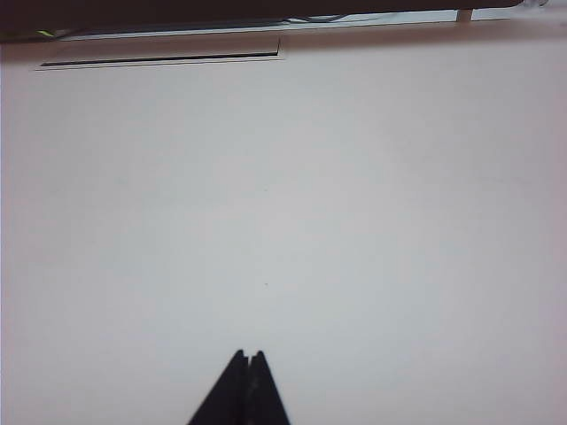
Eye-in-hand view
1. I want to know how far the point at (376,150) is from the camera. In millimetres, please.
About 369 mm.
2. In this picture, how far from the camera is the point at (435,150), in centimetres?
About 36.2 cm.
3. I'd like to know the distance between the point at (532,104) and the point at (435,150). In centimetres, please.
About 14.6 cm.
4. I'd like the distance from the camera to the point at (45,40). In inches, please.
About 28.6 in.
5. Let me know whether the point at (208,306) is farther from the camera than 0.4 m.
No.
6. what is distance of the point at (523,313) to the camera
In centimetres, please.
About 22.4 cm.
